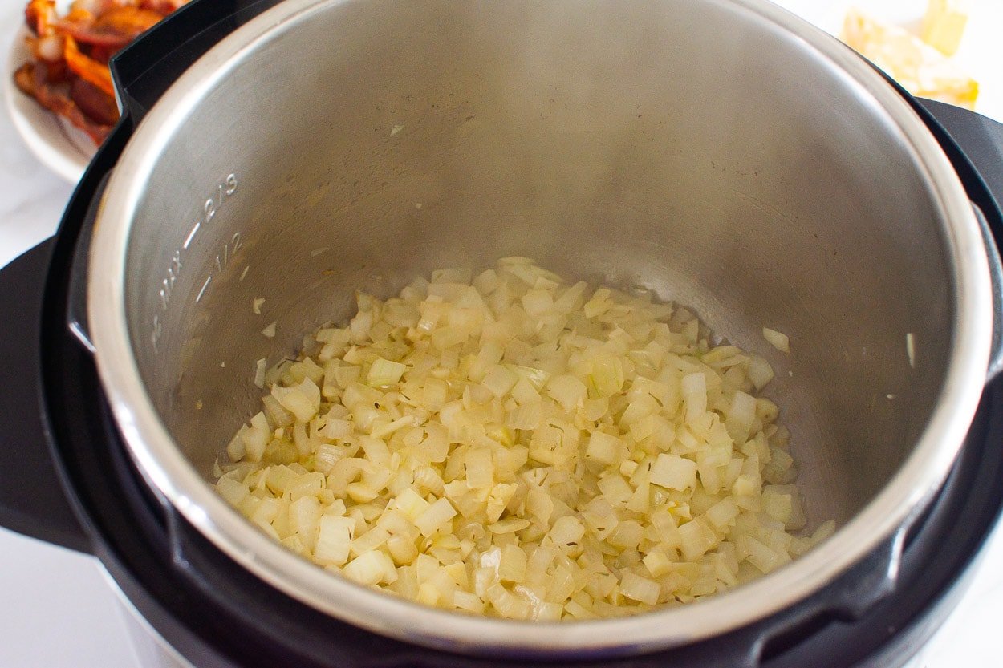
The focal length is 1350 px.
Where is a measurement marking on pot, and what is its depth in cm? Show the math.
Location: (177, 254)
Edges: (153, 350), (236, 176)
Span in the image = √((236 - 153)² + (350 - 176)²) = 193 px
Physical span ≈ 5.7 cm
Depth = focal length · physical span / span in the image = 1350 · 5.7 / 193 = 39.9 cm
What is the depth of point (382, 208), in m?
0.462
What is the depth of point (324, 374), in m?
0.464
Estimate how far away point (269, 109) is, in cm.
40.3
